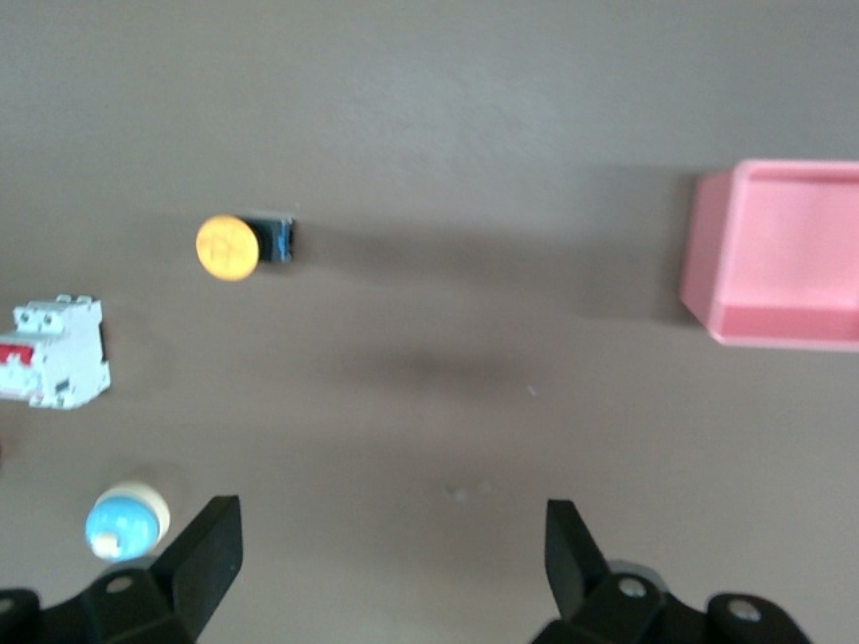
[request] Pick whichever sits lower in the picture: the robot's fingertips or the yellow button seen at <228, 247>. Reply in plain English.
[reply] The robot's fingertips are lower in the picture.
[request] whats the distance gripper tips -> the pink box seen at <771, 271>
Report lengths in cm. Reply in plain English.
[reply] It's 34.5 centimeters.
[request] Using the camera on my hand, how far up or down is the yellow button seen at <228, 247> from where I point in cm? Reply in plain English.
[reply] Should be 8.8 centimeters up.
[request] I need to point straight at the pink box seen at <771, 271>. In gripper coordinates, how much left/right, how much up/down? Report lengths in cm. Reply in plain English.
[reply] Move the gripper 25.8 centimeters right and 7.3 centimeters up.
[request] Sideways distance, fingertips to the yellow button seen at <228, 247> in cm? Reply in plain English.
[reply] Should be 11.1 centimeters left.
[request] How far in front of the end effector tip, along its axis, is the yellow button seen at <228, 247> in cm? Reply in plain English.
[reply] About 16.3 centimeters along the axis.
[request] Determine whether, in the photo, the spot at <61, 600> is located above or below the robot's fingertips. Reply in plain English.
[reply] The spot at <61, 600> appears below the robot's fingertips in the photo.
